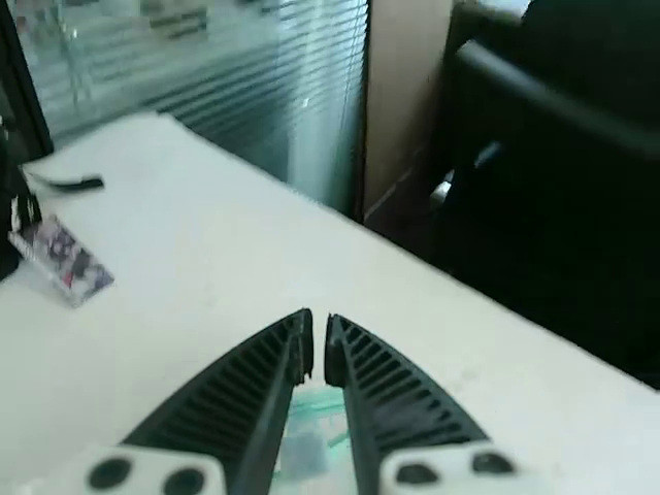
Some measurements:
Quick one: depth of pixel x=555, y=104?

around 0.51 m

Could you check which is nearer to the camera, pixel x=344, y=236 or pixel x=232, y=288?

pixel x=232, y=288

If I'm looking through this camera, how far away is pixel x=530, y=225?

around 0.69 m

